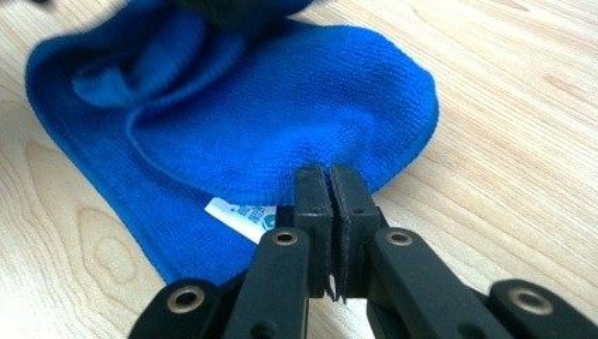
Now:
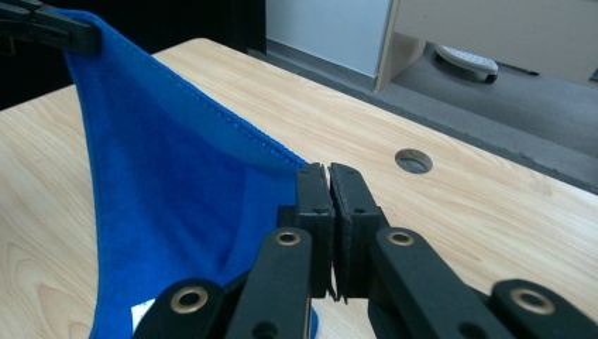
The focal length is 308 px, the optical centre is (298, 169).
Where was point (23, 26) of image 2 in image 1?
moved
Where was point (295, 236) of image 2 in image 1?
on the gripper
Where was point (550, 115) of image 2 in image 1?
out of view
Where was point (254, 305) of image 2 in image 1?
on the gripper
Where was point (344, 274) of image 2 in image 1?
on the gripper
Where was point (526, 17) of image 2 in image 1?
out of view
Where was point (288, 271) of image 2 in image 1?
on the gripper
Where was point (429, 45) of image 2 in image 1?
out of view
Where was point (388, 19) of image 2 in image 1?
out of view
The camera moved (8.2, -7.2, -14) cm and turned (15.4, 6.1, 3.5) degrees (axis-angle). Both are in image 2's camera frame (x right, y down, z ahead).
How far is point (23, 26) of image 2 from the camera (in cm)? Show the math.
Match in image 1: it moved, so can't triangulate
Estimated depth ≈ 21.5 cm
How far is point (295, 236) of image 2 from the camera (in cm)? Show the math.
Match in image 1: it moves with the camera, so can't triangulate
Estimated depth ≈ 7.1 cm
